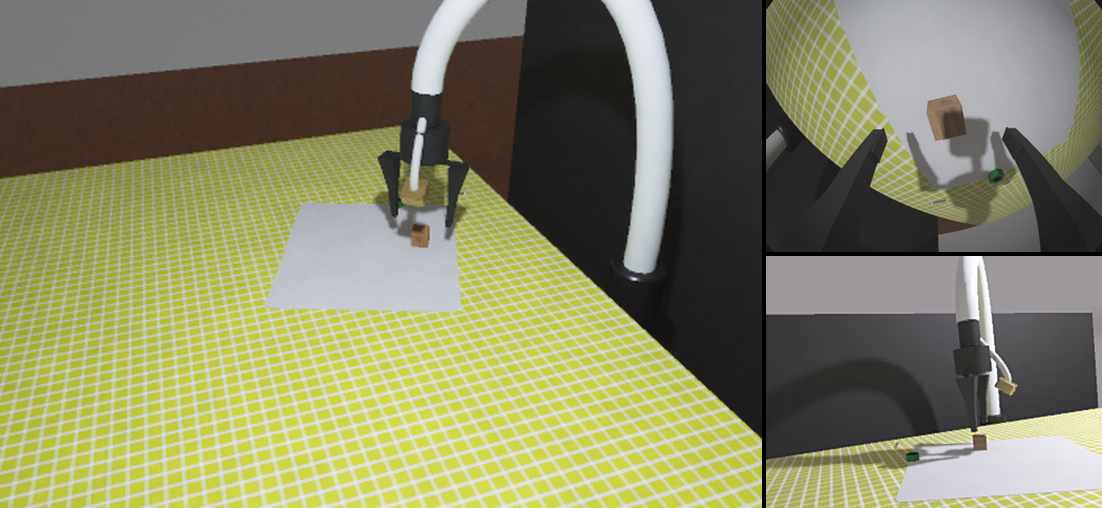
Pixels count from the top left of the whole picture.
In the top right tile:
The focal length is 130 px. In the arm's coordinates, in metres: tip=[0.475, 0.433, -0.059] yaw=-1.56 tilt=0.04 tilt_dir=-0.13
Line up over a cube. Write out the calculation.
Cube: at (946, 117)
Where the gripper would land: (945, 121)
Error right in the image ≈ 0.001 m
Error up in the image ≈ 0.004 m
Image right, in the arm's axes = (cos(yaw), sin(yaw)) = (cos(-1.56), sin(-1.56)) = (0.011, -1.000)
Image up, in the arm's axes = (-sin(yaw), cos(yaw)) = (1.000, 0.011)
Move = error right × image right + error up × image up = 0.001 × (0.011, -1.000) + 0.004 × (1.000, 0.011) = (0.004, -0.001) m
Goal = tip + move = (0.475, 0.433) + (0.004, -0.001) = (0.479, 0.432) m
Length of the move = √(0.004² + (-0.001)²) = 0.004 m
Lined up before the move (within 0.02 m)? 0.004 < 0.02, so yes
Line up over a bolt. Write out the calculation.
Bolt: at (937, 201)
Where the gripper would land: (945, 121)
Error right in the image ≈ -0.003 m
Error up in the image ≈ -0.215 m
Image right, in the arm's axes = (cos(yaw), sin(yaw)) = (cos(-1.56), sin(-1.56)) = (0.011, -1.000)
Image up, in the arm's axes = (-sin(yaw), cos(yaw)) = (1.000, 0.011)
Move = error right × image right + error up × image up = -0.003 × (0.011, -1.000) + (-0.215) × (1.000, 0.011) = (-0.215, 0.001) m
Goal = tip + move = (0.475, 0.433) + (-0.215, 0.001) = (0.260, 0.434) m
Length of the move = √((-0.215)² + 0.001²) = 0.215 m
Lined up before the move (within 0.02 m)? 0.215 ≥ 0.02, so no
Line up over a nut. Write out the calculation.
Nut: at (995, 174)
Where the gripper would land: (945, 121)
Error right in the image ≈ 0.092 m
Error up in the image ≈ -0.112 m
Image right, in the arm's axes = (cos(yaw), sin(yaw)) = (cos(-1.56), sin(-1.56)) = (0.011, -1.000)
Image up, in the arm's axes = (-sin(yaw), cos(yaw)) = (1.000, 0.011)
Move = error right × image right + error up × image up = 0.092 × (0.011, -1.000) + (-0.112) × (1.000, 0.011) = (-0.111, -0.093) m
Goal = tip + move = (0.475, 0.433) + (-0.111, -0.093) = (0.364, 0.340) m
Length of the move = √((-0.111)² + (-0.093)²) = 0.145 m
Lined up before the move (within 0.02 m)? 0.145 ≥ 0.02, so no
